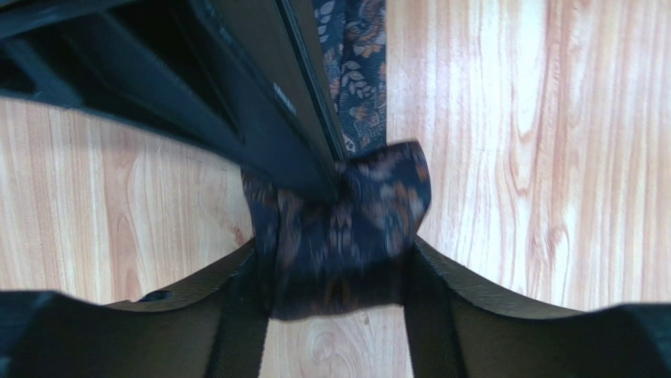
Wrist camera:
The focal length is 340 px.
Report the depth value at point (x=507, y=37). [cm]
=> 14.8 centimetres
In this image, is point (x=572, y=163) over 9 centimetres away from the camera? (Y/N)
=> Y
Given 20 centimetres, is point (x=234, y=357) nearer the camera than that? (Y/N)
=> Y
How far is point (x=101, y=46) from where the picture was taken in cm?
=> 8.2 centimetres
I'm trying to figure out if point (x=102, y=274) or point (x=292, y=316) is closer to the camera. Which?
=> point (x=292, y=316)
